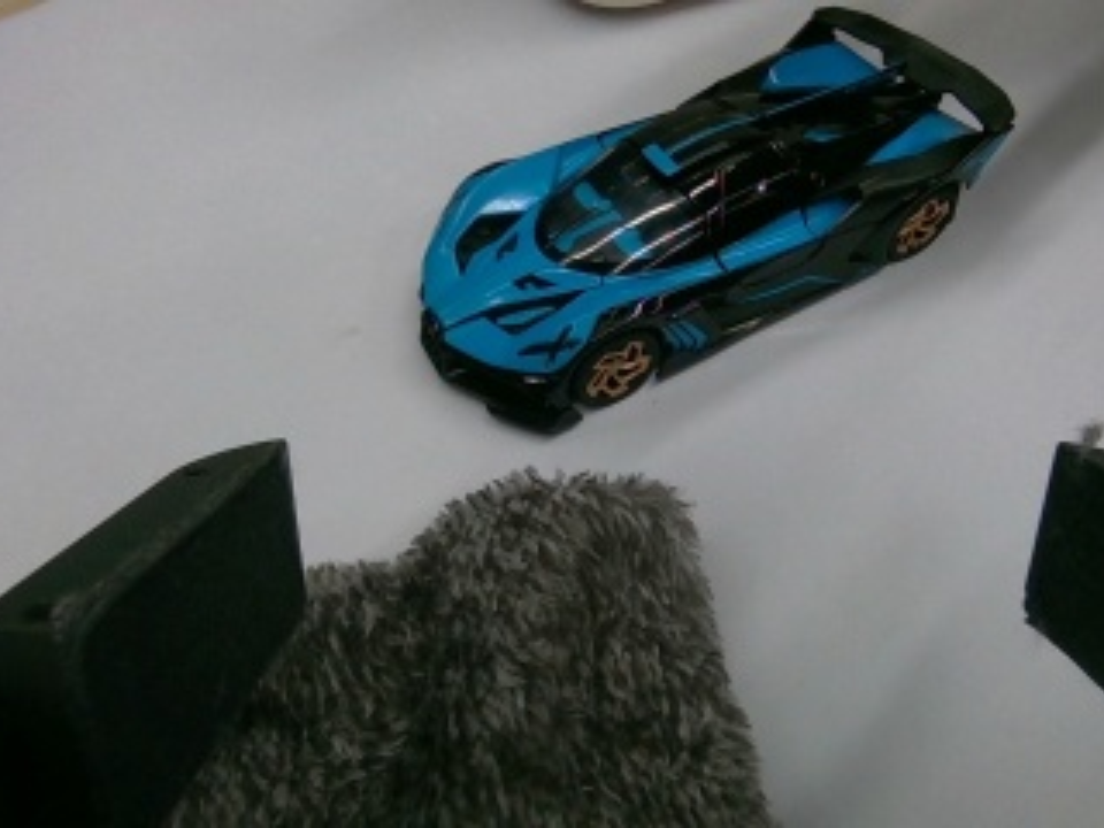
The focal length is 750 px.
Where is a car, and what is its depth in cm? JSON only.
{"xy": [695, 208], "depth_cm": 17.4}
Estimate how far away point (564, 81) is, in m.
0.258
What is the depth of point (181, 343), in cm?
20.0
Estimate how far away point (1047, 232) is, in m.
0.200
